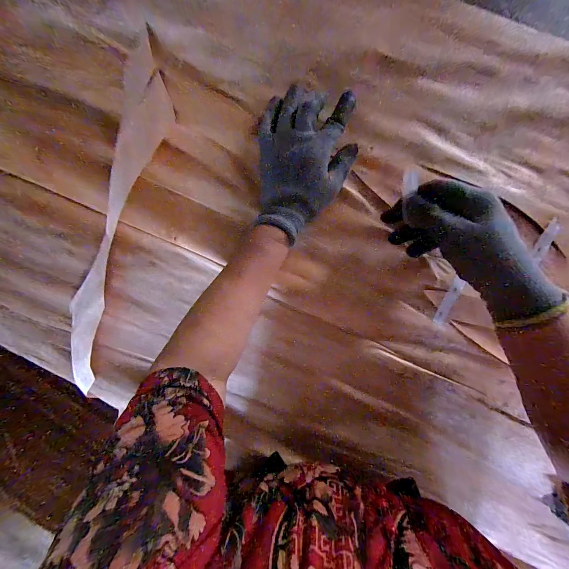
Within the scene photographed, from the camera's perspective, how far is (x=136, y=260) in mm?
362

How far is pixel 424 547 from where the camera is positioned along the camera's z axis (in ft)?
0.64

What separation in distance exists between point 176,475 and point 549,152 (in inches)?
18.49

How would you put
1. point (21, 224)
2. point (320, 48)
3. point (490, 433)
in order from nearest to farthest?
1. point (320, 48)
2. point (490, 433)
3. point (21, 224)

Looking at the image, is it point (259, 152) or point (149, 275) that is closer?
point (259, 152)

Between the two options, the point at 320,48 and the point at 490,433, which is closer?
the point at 320,48

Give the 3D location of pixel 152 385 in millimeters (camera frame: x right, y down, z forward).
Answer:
(-113, 87, 219)

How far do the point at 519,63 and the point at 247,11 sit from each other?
30.6 centimetres

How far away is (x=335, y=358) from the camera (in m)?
0.34

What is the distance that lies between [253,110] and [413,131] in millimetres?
188

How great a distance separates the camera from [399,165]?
11.82 inches

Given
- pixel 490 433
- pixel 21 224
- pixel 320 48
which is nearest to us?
pixel 320 48

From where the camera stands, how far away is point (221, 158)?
12.70 inches

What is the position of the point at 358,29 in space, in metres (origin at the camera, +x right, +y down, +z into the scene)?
(0.084, -0.289, 0.290)

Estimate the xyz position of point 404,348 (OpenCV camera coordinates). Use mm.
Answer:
(151, 80, 322)

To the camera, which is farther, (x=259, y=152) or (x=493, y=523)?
(x=493, y=523)

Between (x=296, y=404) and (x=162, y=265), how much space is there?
0.27 metres

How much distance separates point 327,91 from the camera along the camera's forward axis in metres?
0.29

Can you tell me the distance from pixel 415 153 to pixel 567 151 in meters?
0.16

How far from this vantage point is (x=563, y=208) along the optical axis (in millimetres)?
283

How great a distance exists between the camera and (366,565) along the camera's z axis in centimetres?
17.8

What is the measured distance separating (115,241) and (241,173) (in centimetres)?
20.0

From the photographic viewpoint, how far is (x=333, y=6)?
286 mm
